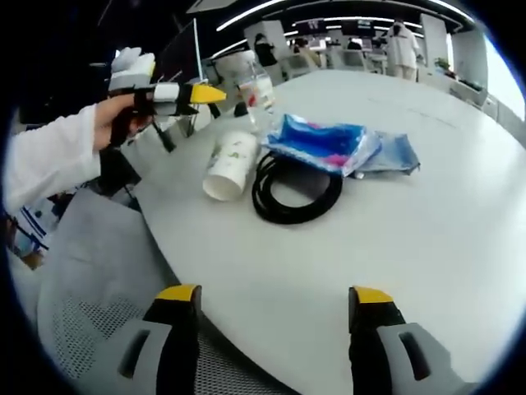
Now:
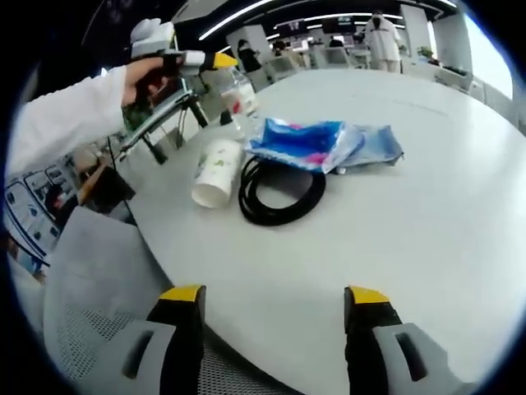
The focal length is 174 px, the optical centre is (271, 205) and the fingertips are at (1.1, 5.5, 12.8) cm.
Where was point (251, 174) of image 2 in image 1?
[266, 169]
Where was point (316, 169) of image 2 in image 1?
[336, 172]
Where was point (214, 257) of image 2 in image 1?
[221, 252]
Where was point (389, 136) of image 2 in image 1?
[406, 145]
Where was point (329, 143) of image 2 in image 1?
[349, 147]
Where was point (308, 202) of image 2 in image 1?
[324, 203]
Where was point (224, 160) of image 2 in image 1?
[240, 152]
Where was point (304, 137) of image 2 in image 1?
[324, 138]
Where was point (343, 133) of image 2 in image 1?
[365, 138]
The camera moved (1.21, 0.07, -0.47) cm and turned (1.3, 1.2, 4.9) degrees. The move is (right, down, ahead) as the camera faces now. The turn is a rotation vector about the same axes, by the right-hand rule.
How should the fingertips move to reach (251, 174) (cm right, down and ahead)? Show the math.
Match in image 1: (266, 169)
Lens distortion: small
Without the rotation = (266, 169) rotated by (-1.3, -1.2, -4.9) degrees = (260, 174)
Shift in x = 260 − 251 = 9 px, too small to triangulate
Estimated depth ≈ 23.4 cm
Right of the camera ≈ -2.8 cm
Down from the camera ≈ -4.3 cm
From the fingertips = (right, down, depth) − fingertips = (-2.8, -4.3, 23.4) − (1.1, 5.5, 12.8) = (-3.9, -9.8, 10.6) cm
Between the fingers? no
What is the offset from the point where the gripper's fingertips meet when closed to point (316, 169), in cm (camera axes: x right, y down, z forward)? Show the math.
Match in image 1: (336, 172)
Lens distortion: too large to triangulate
Estimated depth ≈ 16.4 cm
Right of the camera ≈ 4.5 cm
Down from the camera ≈ -3.5 cm
From the fingertips = (right, down, depth) − fingertips = (4.5, -3.5, 16.4) − (1.1, 5.5, 12.8) = (3.4, -9.0, 3.6) cm
Between the fingers? no
